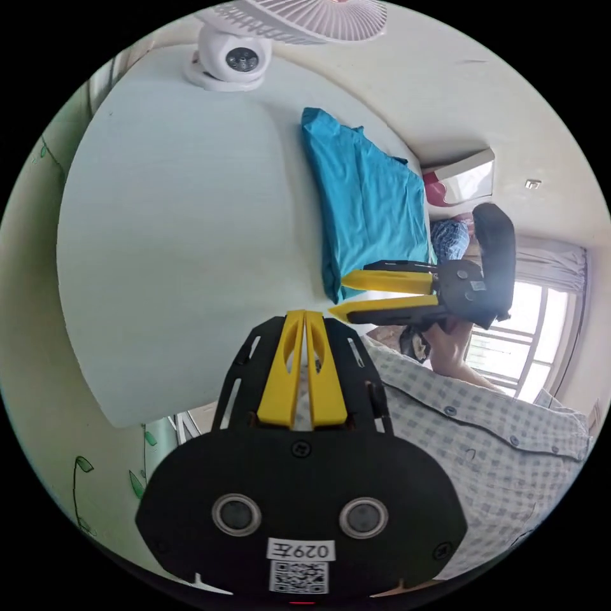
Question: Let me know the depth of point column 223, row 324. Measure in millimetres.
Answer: 211 mm.

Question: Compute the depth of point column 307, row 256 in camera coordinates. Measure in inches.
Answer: 10.8 in.

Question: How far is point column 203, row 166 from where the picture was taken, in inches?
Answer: 6.2 in.

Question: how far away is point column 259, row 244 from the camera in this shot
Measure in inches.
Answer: 8.8 in.

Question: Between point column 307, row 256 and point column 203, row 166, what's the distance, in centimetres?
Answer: 20.1 cm.

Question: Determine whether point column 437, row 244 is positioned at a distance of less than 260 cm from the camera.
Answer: Yes.

